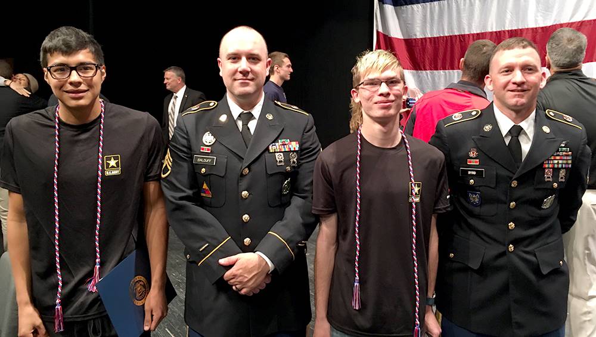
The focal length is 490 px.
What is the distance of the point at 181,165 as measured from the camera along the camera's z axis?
1.65 meters

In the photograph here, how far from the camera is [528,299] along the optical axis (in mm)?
1669

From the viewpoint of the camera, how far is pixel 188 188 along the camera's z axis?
164 cm

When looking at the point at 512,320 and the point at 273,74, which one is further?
the point at 273,74

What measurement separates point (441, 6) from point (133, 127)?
410 cm

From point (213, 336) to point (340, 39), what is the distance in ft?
15.5

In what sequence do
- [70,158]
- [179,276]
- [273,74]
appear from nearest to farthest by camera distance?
[70,158] < [179,276] < [273,74]

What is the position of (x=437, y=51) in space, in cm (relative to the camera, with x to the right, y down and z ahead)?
(143, -120, 498)

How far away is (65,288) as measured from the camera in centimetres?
157

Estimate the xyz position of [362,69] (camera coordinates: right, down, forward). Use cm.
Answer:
(21, -33, 162)

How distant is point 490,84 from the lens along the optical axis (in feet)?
5.85

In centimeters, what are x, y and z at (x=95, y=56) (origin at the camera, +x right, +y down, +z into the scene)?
(-67, -37, 160)

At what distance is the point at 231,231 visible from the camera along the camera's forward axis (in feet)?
5.41

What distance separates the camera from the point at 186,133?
1685 mm

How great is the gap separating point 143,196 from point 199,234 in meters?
0.27

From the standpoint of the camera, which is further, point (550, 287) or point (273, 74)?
point (273, 74)

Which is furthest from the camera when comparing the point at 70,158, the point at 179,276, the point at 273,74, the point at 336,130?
the point at 336,130

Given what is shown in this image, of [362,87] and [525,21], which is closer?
[362,87]

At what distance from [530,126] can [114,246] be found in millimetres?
1484

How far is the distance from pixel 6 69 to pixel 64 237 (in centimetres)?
286

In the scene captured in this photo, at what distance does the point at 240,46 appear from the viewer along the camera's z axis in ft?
5.41

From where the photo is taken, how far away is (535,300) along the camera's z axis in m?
1.67

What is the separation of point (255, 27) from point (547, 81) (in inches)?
196
